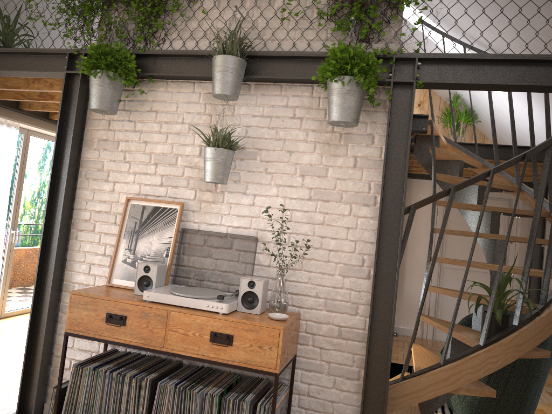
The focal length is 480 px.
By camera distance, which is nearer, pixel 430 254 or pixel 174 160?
pixel 174 160

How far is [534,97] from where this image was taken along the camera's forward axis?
4807mm

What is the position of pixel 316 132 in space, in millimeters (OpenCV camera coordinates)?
(245, -329, 2918)

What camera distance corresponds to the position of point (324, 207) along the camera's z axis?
2.86 metres

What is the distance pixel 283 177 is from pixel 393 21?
1.14 meters

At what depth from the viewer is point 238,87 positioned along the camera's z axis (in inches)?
113

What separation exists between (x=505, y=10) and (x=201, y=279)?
3251 millimetres

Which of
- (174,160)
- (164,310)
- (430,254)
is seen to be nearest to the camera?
(164,310)

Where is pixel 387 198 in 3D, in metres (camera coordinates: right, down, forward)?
(0.64, 0.07, 2.73)

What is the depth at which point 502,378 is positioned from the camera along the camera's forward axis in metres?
3.77

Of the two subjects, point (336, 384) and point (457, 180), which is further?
point (457, 180)

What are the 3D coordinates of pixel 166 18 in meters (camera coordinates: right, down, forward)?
(-0.75, -1.15, 3.26)

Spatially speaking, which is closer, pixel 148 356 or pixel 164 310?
pixel 164 310

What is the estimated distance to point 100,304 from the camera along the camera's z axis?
2.67 m

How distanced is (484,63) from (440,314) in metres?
5.22

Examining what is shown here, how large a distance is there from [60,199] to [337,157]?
6.29ft

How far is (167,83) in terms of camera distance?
3215 mm

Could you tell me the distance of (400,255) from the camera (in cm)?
263

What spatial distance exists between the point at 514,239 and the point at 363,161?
163 centimetres

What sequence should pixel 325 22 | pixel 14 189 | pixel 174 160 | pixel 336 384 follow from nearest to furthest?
pixel 336 384 → pixel 325 22 → pixel 174 160 → pixel 14 189

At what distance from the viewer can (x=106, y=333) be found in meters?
2.64

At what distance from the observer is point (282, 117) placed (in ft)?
9.80

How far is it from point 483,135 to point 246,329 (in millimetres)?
5864
